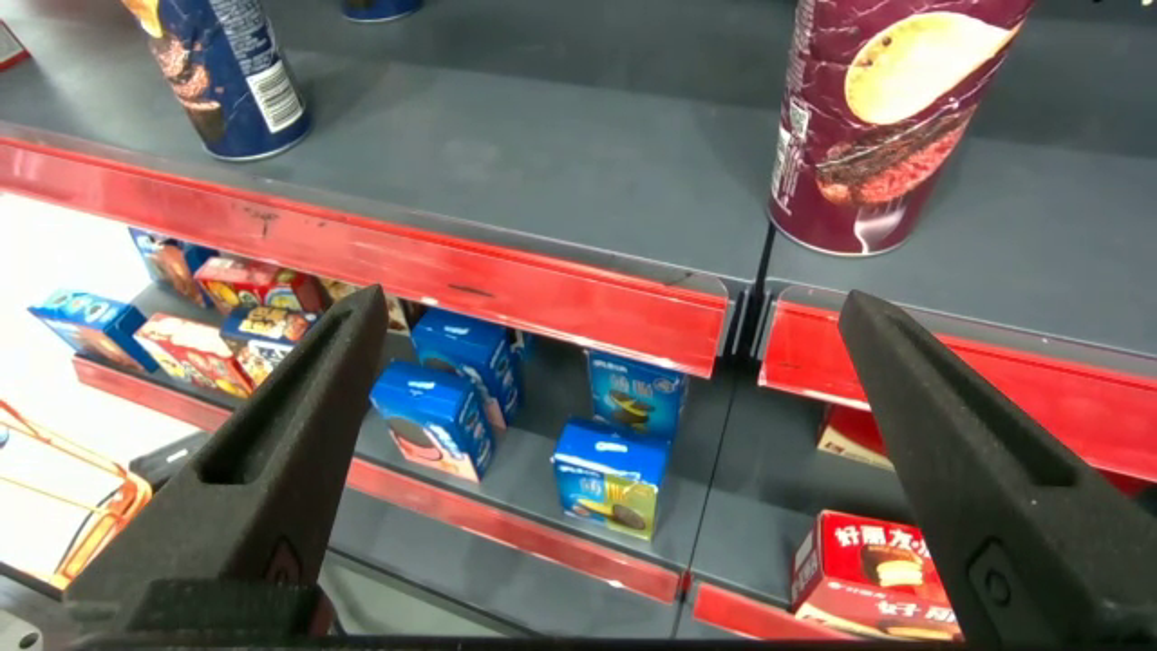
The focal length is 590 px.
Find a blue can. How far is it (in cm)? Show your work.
Location: (210, 44)
Opposite edges: (175, 91), (273, 37)
Size in the image = √((273 - 175)² + (91 - 37)²) = 112 px
Actual size ≈ 6.1 cm
Depth = focal length × actual size / size in the image = 590 × 6.1 / 112 = 32.1 cm
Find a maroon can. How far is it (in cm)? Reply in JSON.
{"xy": [897, 60], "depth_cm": 19.6}
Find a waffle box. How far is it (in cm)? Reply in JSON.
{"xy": [94, 322], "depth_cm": 70.9}
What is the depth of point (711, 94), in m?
0.359
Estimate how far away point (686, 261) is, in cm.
27.0
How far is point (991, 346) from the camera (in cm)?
22.8
